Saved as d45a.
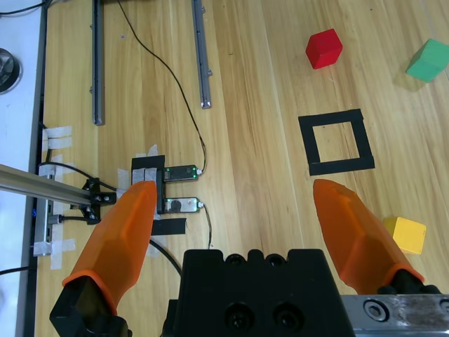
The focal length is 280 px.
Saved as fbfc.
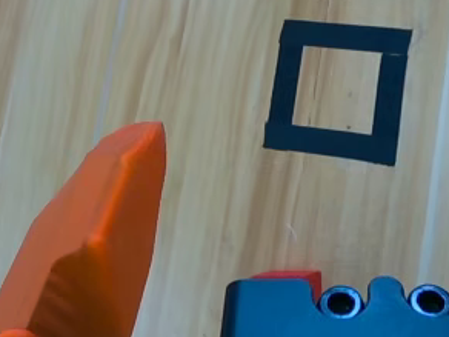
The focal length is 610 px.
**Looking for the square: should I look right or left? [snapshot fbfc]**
Right

